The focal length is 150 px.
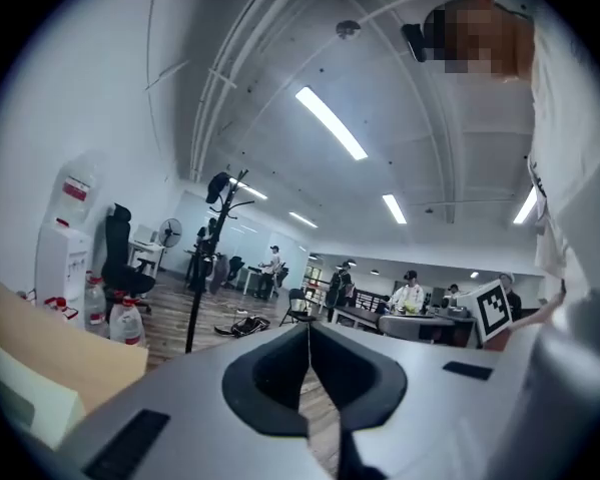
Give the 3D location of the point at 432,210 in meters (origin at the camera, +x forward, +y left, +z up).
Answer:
(2.493, -2.719, 0.628)

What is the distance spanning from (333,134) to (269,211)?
11.507ft

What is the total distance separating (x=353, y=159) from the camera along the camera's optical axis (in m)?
3.068

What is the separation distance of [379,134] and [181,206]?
5215 mm

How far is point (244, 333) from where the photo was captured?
1769mm

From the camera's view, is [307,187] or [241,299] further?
[307,187]

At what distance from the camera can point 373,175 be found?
3.287 m

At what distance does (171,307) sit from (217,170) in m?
4.269

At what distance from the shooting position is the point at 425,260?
353.9 centimetres

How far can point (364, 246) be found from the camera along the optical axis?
4.862 metres

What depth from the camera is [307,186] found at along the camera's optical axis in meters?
4.730

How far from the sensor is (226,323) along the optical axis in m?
2.024

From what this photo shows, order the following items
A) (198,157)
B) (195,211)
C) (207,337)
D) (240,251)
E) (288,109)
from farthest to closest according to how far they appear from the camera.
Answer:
1. (240,251)
2. (195,211)
3. (198,157)
4. (288,109)
5. (207,337)

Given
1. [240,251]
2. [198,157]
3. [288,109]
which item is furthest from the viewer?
[240,251]

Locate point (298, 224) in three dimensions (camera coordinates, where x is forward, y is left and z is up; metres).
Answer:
(5.662, 0.038, 0.566)

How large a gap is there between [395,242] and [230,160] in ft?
19.235

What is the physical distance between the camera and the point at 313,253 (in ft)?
18.274

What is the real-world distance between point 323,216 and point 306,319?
4.193m

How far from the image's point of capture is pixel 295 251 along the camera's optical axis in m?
5.499

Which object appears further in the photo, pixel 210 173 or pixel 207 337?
pixel 210 173

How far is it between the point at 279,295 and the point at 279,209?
3099 millimetres

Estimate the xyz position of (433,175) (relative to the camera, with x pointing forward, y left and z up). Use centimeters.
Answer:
(243.0, -279.3, 139.0)

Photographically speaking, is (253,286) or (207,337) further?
(253,286)
